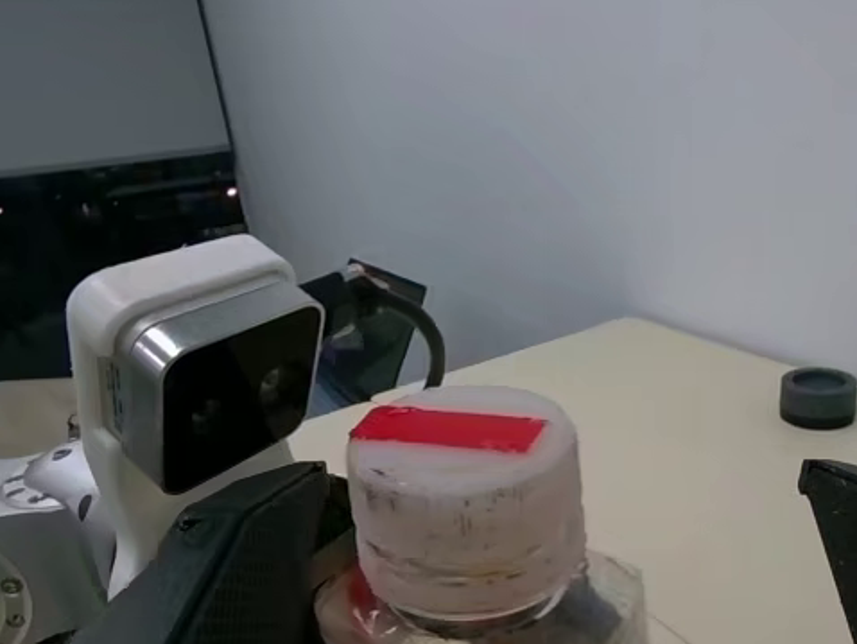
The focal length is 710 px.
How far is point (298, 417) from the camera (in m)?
0.171
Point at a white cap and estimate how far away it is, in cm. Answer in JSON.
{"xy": [472, 533], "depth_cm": 9.8}
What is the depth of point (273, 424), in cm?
16.3
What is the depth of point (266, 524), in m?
0.080
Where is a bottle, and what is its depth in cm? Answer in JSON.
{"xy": [476, 603], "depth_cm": 10.5}
